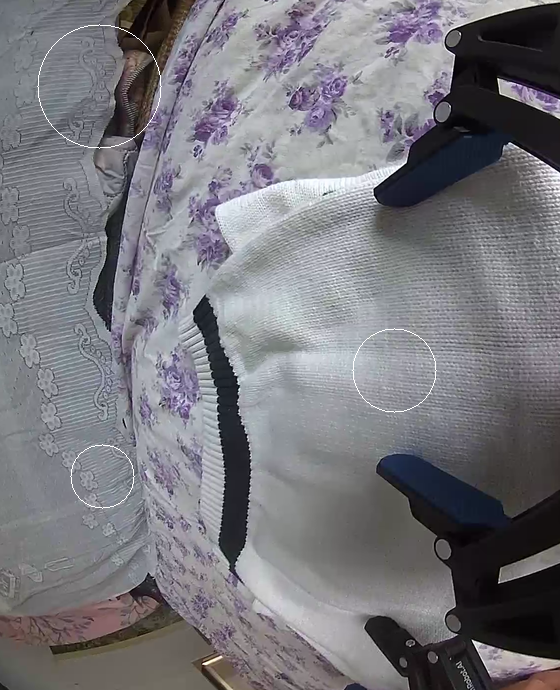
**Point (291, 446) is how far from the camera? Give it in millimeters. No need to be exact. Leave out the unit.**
174

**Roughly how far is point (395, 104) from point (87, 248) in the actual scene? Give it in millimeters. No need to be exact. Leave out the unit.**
442

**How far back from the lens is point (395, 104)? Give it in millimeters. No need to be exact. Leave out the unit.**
105

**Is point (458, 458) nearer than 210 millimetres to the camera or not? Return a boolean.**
True

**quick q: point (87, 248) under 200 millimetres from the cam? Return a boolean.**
False

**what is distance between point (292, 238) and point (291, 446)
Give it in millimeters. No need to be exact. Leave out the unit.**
116

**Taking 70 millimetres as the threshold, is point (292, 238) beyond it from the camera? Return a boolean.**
True

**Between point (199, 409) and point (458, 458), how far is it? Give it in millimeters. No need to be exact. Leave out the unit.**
223

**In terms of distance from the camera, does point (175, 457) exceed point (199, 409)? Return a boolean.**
True

